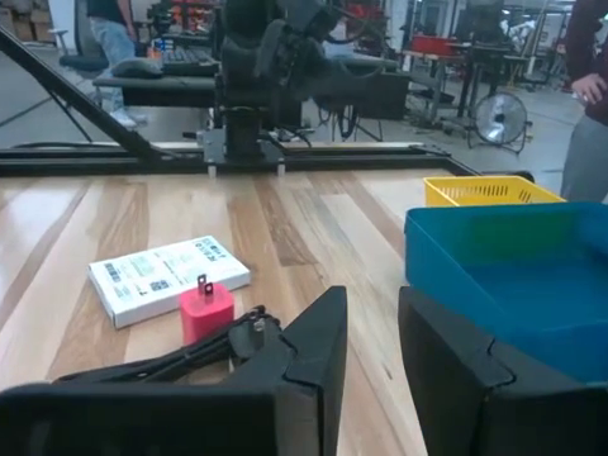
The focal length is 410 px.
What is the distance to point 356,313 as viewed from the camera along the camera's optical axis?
0.356 metres

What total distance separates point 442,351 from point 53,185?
62.5cm

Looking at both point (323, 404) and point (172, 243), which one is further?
point (172, 243)

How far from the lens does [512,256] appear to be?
44.6cm

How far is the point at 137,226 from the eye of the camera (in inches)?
19.11

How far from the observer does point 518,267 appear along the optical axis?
1.421 ft

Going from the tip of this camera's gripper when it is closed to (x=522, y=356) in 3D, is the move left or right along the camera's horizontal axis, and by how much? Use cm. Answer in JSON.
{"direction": "right", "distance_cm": 1.7}

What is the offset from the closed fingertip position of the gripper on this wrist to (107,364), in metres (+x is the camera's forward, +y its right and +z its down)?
(0.188, -0.155, 0.076)

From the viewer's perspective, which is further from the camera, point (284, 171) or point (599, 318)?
point (284, 171)

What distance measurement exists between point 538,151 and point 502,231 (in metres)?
4.124

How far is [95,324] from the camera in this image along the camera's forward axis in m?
0.332

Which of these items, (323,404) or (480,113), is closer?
(323,404)

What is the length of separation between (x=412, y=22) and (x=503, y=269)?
441.9 centimetres

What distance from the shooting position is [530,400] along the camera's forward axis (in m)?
0.047

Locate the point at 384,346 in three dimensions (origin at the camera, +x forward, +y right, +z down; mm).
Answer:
(320, 64, 93)

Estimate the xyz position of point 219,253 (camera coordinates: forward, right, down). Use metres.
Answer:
(0.409, -0.081, 0.025)

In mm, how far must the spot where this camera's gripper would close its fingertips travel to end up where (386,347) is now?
229

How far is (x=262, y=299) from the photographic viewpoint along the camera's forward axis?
37.0cm

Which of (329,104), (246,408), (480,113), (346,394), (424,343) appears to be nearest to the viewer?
(246,408)

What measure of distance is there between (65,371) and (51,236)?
21.5 cm

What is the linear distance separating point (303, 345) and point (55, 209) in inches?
20.88

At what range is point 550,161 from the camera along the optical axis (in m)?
3.630

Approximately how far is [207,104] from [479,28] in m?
4.064

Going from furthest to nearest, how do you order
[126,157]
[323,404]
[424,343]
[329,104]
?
[126,157] → [329,104] → [424,343] → [323,404]

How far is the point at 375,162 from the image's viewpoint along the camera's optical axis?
72.0 centimetres

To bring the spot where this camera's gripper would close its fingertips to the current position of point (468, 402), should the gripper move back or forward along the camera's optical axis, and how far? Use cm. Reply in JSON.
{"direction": "back", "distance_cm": 4.5}

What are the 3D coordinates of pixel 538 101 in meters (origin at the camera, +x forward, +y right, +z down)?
(4.577, 2.729, -1.464)
